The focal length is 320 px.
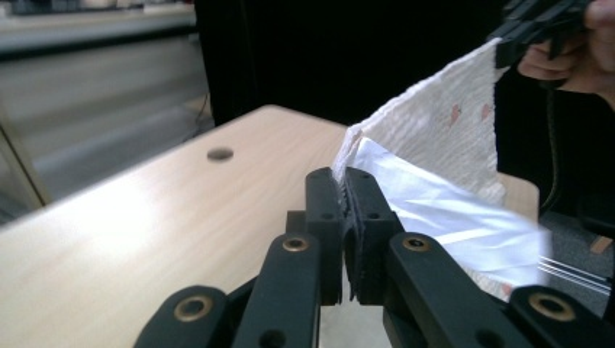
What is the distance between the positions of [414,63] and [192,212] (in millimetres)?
938

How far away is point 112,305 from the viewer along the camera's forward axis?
328mm

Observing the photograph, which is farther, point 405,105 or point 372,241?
point 405,105

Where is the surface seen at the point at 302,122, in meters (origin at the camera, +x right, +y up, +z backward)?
(-0.012, 0.118, -0.721)

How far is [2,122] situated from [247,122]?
1135 mm

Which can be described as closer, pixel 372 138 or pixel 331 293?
pixel 331 293

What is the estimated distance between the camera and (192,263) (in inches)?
14.89

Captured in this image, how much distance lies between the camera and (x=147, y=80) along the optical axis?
63.30 inches

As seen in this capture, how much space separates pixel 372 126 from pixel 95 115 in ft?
5.499

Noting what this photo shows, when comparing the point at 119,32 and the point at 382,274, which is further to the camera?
the point at 119,32

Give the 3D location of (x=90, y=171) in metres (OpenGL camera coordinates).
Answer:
(-1.142, 0.013, -1.644)

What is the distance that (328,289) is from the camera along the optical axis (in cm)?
7.9

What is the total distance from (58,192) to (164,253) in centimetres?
150.4

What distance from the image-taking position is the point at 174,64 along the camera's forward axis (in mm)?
1702

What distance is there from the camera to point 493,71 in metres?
0.259

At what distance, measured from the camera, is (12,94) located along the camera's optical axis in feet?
3.879

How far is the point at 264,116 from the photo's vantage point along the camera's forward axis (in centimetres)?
74.2
